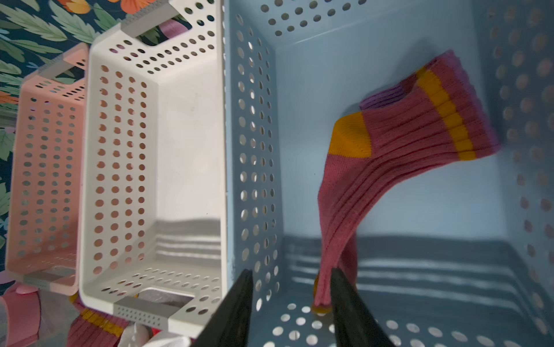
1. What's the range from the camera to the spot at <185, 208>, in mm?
277 mm
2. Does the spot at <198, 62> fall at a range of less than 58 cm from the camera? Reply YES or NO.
YES
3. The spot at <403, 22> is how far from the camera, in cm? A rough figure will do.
19 cm
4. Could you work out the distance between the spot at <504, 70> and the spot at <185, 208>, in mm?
354 mm
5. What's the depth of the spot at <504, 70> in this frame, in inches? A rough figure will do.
6 in
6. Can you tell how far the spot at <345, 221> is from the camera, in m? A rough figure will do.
0.15 m
